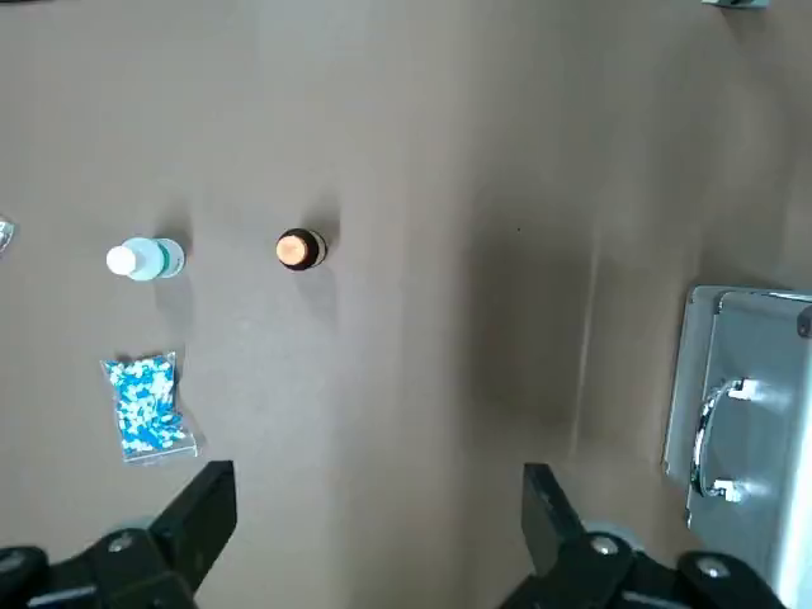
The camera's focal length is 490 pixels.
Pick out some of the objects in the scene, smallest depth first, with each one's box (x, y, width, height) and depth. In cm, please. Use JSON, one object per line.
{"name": "metal box", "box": [664, 285, 148, 323], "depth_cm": 41.8}
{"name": "dark brown bottle", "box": [277, 228, 50, 44], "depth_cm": 49.6}
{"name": "white plastic bottle", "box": [107, 237, 78, 45], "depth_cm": 50.2}
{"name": "bag of blue pills", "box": [102, 353, 96, 111], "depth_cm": 60.6}

